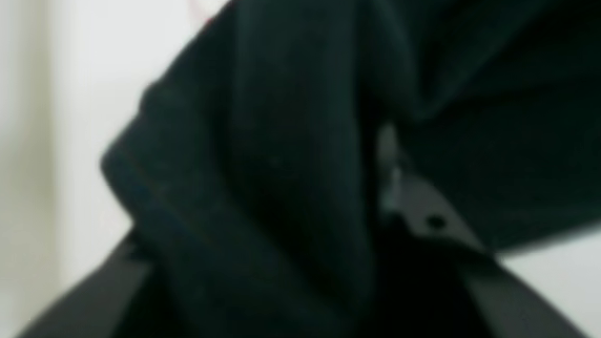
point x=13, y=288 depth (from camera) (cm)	50.4
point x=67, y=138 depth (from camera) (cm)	47.0
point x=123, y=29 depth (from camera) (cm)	45.5
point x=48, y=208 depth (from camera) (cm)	49.2
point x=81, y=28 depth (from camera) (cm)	48.1
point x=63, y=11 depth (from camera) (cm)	49.9
